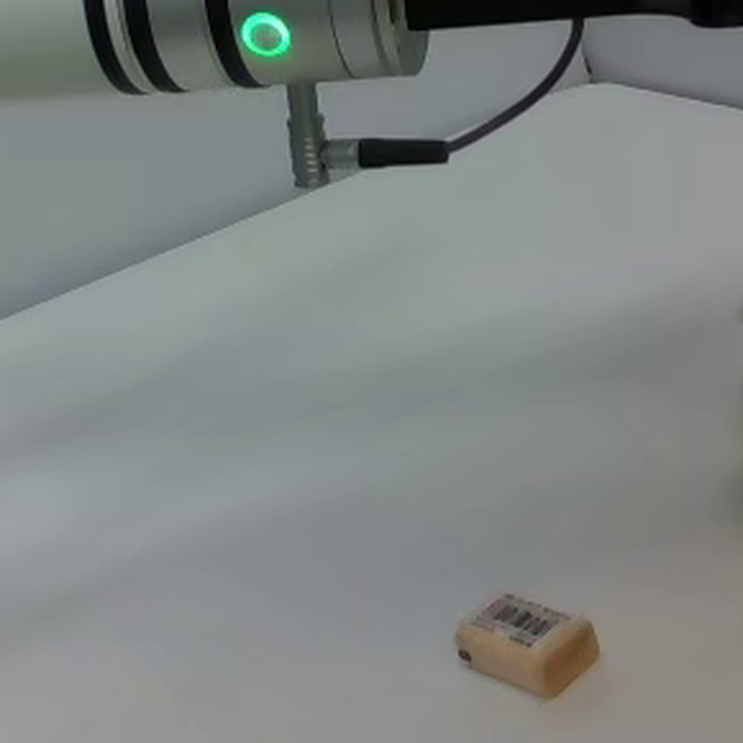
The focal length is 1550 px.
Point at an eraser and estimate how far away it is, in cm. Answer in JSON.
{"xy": [526, 641], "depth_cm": 41.1}
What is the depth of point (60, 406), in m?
0.704
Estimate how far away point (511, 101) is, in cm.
92.6
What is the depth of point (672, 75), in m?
0.855
